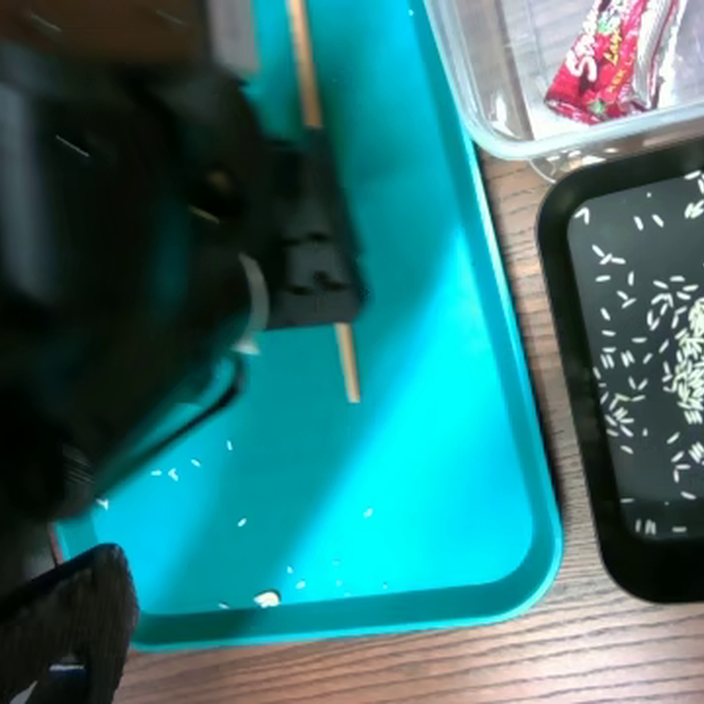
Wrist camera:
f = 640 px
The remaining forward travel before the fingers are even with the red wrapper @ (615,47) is 217mm.
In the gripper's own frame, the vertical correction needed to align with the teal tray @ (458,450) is 108mm down.
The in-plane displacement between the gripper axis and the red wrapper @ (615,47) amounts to 74mm to the right and 76mm up.
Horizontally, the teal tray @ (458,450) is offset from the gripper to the right.
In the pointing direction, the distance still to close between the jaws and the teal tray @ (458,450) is 198mm.
